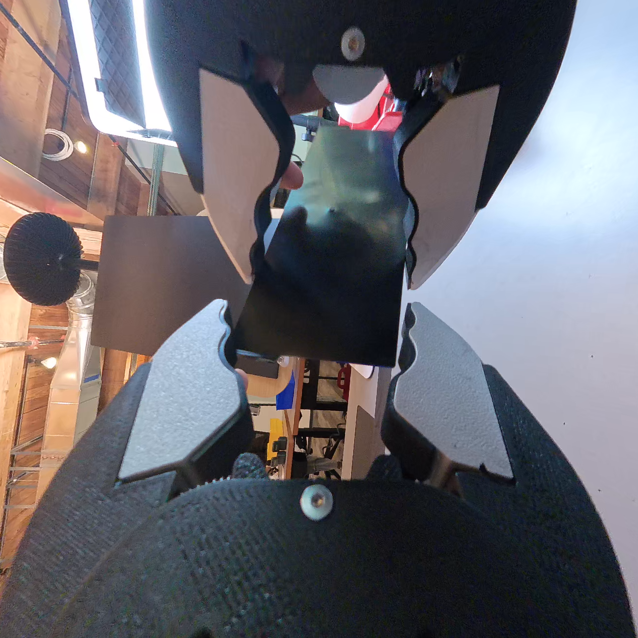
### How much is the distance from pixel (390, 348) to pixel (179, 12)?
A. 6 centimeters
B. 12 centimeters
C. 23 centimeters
B.

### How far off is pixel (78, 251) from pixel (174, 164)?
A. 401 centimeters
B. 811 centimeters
A.

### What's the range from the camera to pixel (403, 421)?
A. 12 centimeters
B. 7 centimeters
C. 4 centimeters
B.

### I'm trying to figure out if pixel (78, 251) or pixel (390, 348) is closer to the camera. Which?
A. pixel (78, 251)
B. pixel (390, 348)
B.

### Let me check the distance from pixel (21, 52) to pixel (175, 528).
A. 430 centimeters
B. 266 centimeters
A.

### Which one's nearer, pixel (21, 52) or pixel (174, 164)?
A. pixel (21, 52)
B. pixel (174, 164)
A.

